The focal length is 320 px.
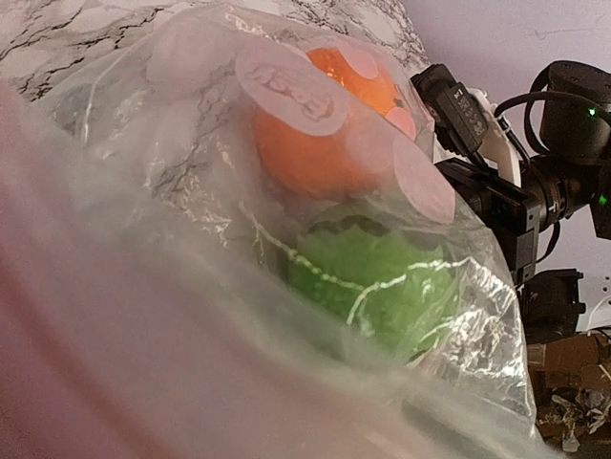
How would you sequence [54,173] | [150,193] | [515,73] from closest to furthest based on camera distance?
[54,173] → [150,193] → [515,73]

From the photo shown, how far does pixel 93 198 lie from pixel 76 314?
42 millimetres

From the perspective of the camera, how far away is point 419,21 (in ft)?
1.302

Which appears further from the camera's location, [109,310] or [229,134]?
[229,134]

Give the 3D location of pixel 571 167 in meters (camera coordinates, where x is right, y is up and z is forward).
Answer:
(0.200, 0.052, 0.189)

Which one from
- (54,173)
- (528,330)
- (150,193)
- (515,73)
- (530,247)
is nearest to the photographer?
(54,173)

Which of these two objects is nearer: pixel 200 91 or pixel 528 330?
pixel 200 91

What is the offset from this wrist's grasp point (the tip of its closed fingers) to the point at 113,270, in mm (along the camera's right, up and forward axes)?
(-73, 41, 8)

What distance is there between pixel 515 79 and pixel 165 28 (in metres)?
0.475

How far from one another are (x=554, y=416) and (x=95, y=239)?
3.643 meters

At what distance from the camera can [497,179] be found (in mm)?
187

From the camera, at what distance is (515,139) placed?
0.161m

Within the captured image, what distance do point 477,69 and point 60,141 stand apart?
51.1cm

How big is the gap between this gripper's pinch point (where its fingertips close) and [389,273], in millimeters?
54

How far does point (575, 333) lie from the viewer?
280mm

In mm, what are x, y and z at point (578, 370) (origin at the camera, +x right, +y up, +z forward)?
(2166, -1092, 1840)

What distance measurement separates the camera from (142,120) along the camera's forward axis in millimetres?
114

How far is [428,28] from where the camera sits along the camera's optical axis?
1.308 feet

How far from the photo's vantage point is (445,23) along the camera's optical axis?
1.262ft

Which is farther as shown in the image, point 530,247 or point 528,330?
point 528,330

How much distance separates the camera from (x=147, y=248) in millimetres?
112

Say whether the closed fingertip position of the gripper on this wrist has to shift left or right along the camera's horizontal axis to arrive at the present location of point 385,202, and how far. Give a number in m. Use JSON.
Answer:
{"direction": "right", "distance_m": 0.027}

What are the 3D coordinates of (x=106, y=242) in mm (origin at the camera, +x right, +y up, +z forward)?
(-74, -2, 101)

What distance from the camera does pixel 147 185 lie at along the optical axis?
0.115m

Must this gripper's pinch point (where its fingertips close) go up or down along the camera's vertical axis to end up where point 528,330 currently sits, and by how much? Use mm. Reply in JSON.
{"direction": "down", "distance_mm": 63}

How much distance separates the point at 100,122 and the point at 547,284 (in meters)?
0.453

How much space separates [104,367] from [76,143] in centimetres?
8.1
